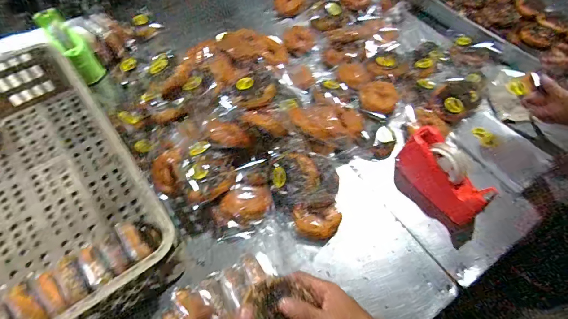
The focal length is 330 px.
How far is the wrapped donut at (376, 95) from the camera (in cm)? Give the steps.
Edge pixels: (358, 97), (399, 97)
Physical span ≈ 10.0 cm
Span in pixels = 399 - 358 = 41 px
Depth = focal length × physical span / span in pixels = 330 × 10.0 / 41 = 80.5 cm
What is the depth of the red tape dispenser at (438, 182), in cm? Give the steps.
Edge pixels: (409, 138), (479, 212)
Physical span ≈ 21.6 cm
Span in pixels = √((479 - 409)² + (212 - 138)²) = 102 px
Depth = focal length × physical span / span in pixels = 330 × 21.6 / 102 = 69.9 cm
